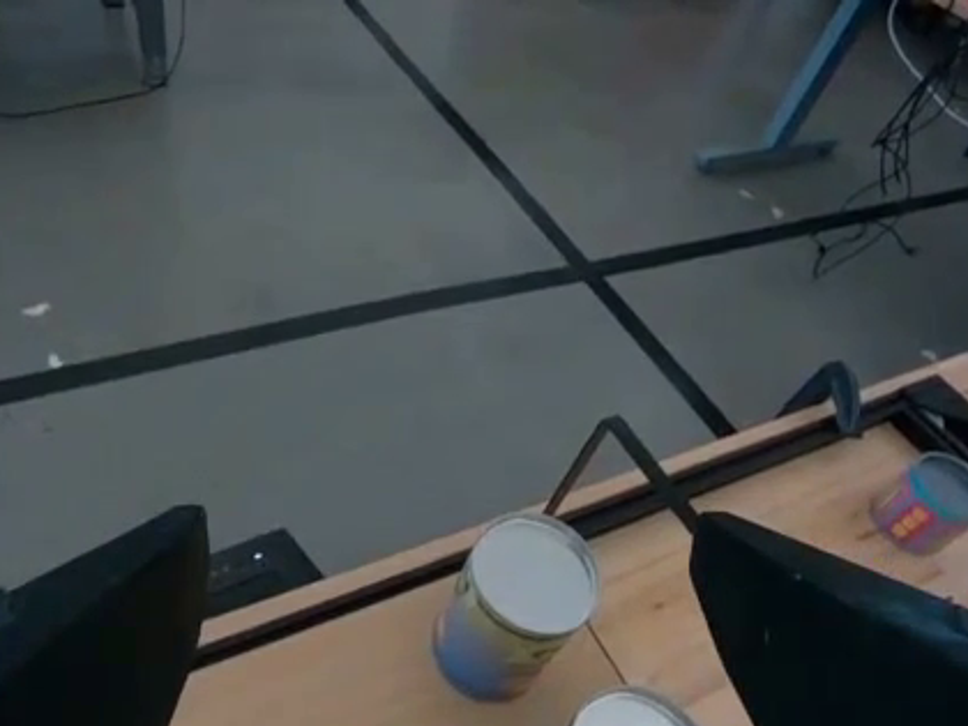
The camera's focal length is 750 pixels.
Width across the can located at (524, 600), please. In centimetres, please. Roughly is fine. 6 centimeters
